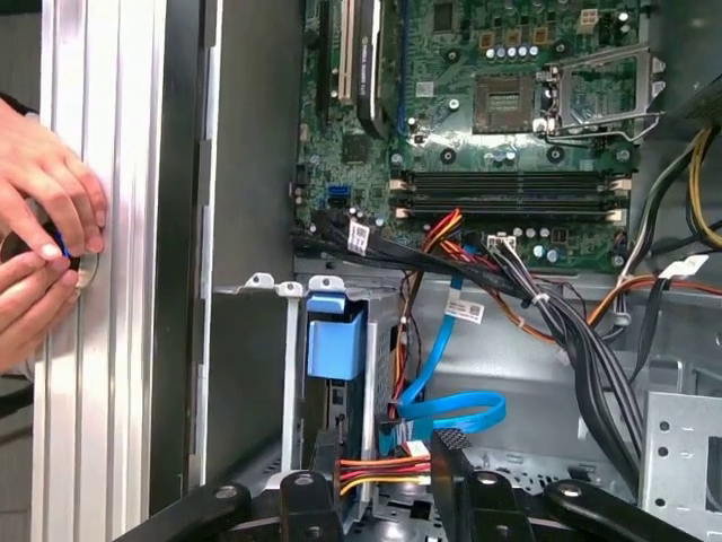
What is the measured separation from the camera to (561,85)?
1.010ft

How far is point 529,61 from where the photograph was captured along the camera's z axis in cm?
31.7

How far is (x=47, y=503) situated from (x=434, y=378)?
0.42 metres

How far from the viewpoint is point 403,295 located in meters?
0.30

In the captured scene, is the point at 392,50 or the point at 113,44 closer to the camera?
the point at 392,50

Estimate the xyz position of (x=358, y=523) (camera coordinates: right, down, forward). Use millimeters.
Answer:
(0, 134, 241)

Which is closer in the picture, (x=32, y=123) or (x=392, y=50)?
(x=392, y=50)

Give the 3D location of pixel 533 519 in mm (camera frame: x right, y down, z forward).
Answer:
(41, 58, 105)

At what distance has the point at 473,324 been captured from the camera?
0.35 metres

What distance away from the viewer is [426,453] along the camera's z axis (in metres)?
0.22

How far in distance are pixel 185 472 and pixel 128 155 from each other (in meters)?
0.33

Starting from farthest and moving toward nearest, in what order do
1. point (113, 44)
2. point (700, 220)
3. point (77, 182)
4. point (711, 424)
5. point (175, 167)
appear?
point (113, 44) > point (77, 182) > point (700, 220) > point (175, 167) > point (711, 424)

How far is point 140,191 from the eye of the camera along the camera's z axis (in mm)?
423

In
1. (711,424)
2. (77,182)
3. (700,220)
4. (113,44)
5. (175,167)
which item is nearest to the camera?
(711,424)

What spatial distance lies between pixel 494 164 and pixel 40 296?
396 millimetres

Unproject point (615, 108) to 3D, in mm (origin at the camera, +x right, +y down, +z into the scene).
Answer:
(176, -114, 303)

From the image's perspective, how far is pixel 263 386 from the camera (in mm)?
321

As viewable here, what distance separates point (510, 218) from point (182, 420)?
244mm

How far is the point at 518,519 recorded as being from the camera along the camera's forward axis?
3.64 inches

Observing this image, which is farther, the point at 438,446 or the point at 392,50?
the point at 392,50

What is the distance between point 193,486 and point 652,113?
0.34 metres

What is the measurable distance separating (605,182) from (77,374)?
49.8cm

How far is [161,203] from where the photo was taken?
213 millimetres
